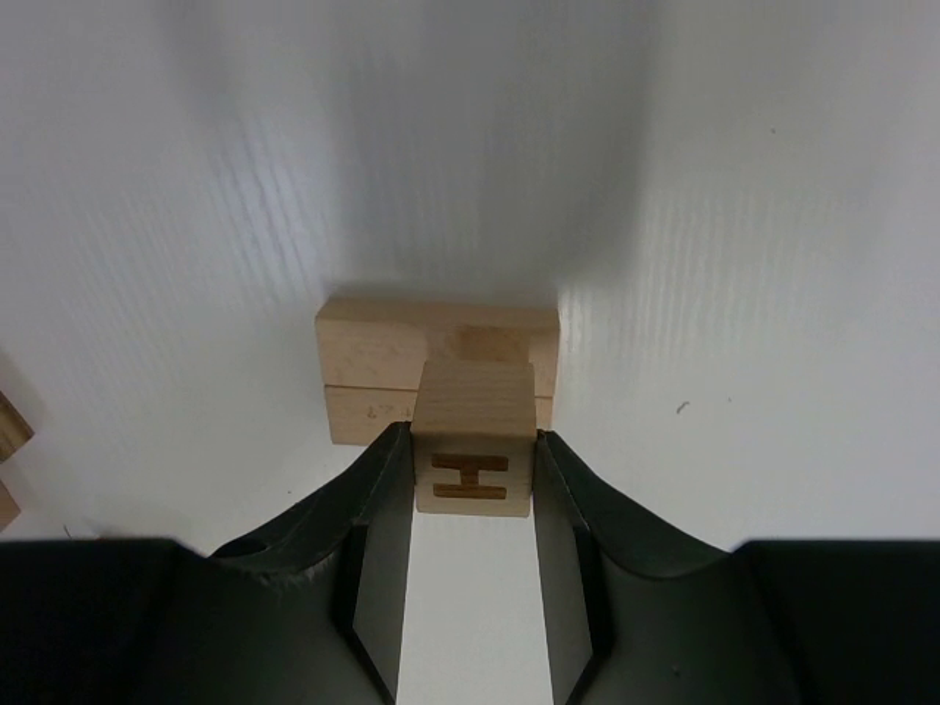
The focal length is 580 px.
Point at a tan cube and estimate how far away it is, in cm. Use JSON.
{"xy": [475, 407], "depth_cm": 14.3}
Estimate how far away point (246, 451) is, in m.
0.224
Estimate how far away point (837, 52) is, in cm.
14.2
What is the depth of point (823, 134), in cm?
15.2
